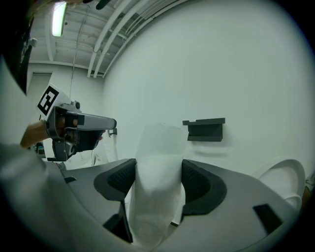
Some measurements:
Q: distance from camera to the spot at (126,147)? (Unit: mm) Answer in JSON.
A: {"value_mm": 835}
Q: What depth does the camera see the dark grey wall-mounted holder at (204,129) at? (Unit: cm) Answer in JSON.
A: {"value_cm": 33.5}
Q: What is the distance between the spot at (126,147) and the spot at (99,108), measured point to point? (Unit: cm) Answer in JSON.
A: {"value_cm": 166.6}
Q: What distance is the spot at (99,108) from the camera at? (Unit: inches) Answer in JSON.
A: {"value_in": 67.6}
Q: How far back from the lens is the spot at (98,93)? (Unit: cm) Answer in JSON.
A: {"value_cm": 167.8}
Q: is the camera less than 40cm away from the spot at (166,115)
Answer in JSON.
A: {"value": false}
